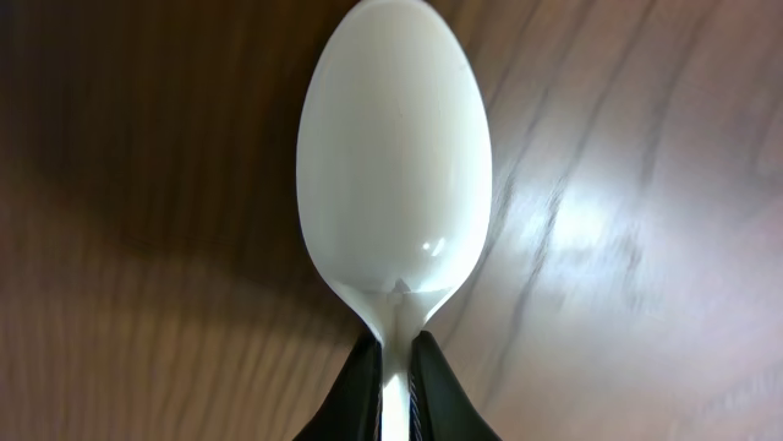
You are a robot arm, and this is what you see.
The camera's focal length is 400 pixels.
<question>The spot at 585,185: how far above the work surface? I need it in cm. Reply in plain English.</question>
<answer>Its height is 0.0 centimetres.</answer>
